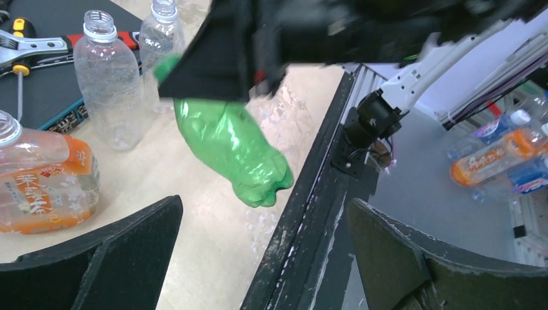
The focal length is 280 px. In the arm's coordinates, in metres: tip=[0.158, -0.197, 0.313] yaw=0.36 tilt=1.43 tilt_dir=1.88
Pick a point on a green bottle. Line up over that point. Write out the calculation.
Green bottle: at (220, 129)
Where the gripper would land: (198, 286)
Gap right in the image ≈ -0.022 m (as if seen from straight overhead; perspective puts the point's pixel right of the landing spot)
Gap up in the image ≈ 0.095 m
Image right, in the arm's axes = (cos(yaw), sin(yaw)) = (cos(0.36), sin(0.36)) = (0.936, 0.352)
Image up, in the arm's axes = (-sin(yaw), cos(yaw)) = (-0.352, 0.936)
Move = gap right · image right + gap up · image up = -0.022 · (0.936, 0.352) + 0.095 · (-0.352, 0.936) = (-0.054, 0.081) m
Goal = tip + move = (0.158, -0.197) + (-0.054, 0.081) = (0.104, -0.116) m
Length of the move = √((-0.054)² + 0.081²) = 0.097 m
Lined up to begin with (within 0.02 m)? 0.097 ≥ 0.02, so no
